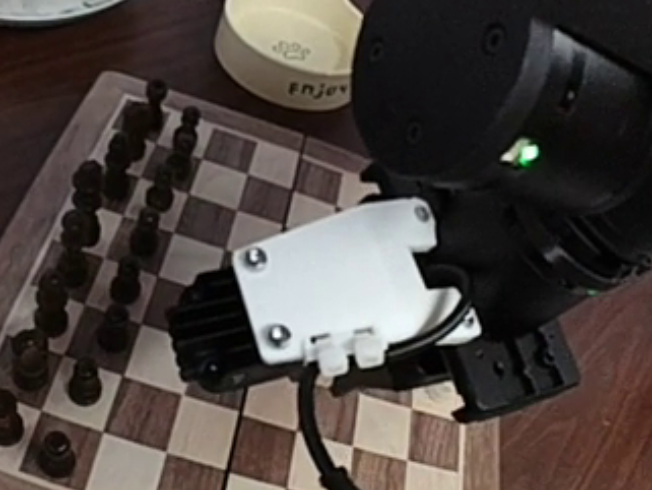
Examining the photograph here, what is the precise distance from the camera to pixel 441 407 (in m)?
0.362

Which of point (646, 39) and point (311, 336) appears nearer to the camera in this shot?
point (646, 39)

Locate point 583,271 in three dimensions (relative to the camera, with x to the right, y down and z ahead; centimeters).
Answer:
(7.7, 0.8, 19.5)

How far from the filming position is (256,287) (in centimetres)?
20.3

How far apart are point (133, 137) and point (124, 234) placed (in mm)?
60

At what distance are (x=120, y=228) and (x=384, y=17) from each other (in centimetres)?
24.4

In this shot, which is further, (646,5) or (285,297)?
(285,297)

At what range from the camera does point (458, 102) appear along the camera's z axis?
13.1cm

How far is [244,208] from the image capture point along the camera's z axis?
1.309ft

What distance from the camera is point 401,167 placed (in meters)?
0.145

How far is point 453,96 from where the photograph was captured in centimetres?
13.2

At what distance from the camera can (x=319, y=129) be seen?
0.505m

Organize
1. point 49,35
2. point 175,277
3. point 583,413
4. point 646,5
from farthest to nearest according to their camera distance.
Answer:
1. point 49,35
2. point 583,413
3. point 175,277
4. point 646,5

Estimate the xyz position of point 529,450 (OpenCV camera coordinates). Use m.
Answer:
(0.124, 0.126, 0.394)

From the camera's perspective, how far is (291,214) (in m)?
0.409

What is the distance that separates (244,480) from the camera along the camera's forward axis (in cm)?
30.0

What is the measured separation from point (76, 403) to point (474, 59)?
0.244 metres

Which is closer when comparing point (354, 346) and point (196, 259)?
point (354, 346)

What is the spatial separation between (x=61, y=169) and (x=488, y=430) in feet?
0.923

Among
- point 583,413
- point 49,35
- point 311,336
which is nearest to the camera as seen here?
point 311,336

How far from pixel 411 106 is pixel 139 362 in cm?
22.2

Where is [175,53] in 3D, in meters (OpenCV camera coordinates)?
(-0.115, -0.146, 0.503)
